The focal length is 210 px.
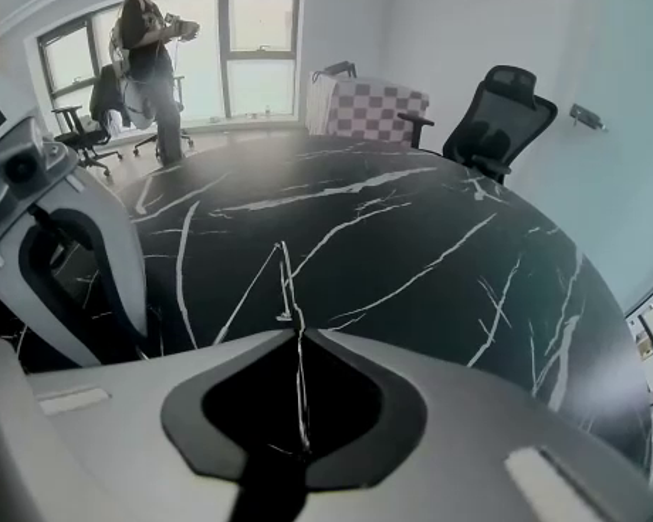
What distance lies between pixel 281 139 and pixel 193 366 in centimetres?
43.2

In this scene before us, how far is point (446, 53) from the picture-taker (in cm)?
118.5

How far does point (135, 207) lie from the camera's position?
0.683 feet

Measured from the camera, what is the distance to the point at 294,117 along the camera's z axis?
2.498 meters

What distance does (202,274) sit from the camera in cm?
16.9

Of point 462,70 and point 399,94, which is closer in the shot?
point 399,94

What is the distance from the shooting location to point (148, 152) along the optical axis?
1.641 m

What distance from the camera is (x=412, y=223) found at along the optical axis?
0.250 meters

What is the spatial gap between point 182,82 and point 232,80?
659 mm

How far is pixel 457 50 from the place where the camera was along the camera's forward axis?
1.082m

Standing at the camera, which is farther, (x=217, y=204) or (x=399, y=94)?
(x=399, y=94)

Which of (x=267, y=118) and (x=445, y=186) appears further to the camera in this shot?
(x=267, y=118)

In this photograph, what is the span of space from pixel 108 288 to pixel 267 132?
9.363 feet

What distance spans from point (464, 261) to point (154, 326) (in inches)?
11.67

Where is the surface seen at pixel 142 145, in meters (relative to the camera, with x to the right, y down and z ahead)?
(-2.166, -1.298, 1.738)

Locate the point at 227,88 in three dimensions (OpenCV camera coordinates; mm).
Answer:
(-1262, -2219, 2034)

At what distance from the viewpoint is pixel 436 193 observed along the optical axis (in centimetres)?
30.6

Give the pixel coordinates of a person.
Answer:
(151, 39)
